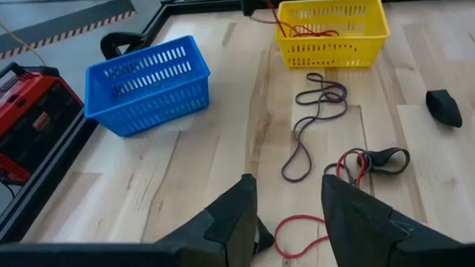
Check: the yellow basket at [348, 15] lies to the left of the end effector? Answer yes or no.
No.

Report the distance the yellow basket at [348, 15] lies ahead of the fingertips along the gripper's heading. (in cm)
38.4 centimetres.

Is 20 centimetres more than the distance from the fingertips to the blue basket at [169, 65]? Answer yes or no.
No.

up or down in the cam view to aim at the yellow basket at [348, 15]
Up.

